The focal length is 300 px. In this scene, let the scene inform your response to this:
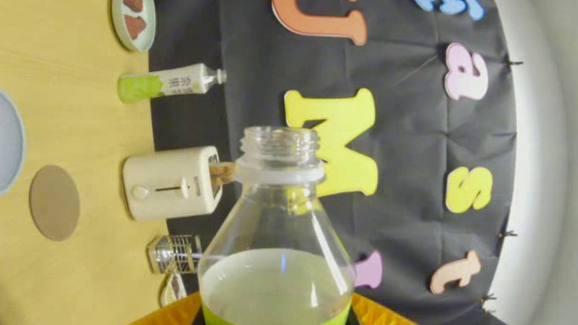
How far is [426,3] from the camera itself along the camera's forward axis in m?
0.813

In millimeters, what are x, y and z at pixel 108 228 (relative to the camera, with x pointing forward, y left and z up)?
(449, 317, -130)

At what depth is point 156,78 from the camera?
48.8 cm

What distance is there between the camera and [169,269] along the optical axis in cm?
57.4

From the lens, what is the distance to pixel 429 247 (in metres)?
0.950

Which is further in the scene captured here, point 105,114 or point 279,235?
point 105,114

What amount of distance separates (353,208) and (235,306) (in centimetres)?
82.2

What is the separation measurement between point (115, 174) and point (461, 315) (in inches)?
55.41

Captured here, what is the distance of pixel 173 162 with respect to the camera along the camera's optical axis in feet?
1.595

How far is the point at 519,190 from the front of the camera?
1028 millimetres

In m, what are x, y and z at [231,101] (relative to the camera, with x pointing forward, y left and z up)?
(0.749, 0.147, 0.181)

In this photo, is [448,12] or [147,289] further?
[448,12]

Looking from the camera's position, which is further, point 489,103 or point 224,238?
point 489,103

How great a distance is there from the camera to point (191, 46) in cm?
70.2

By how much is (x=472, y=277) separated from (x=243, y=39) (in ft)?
4.418

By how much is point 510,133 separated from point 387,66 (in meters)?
0.641

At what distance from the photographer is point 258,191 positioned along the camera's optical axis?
0.315 feet

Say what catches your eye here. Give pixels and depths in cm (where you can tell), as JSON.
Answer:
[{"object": "cream toaster", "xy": [170, 181], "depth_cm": 48.8}, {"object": "round brown coaster", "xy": [55, 202], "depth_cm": 30.4}, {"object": "small green-and-white bottle", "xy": [169, 82], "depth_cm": 49.1}, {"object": "clear uncapped bottle", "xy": [275, 272]}, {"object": "plate", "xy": [133, 10], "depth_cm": 53.2}]
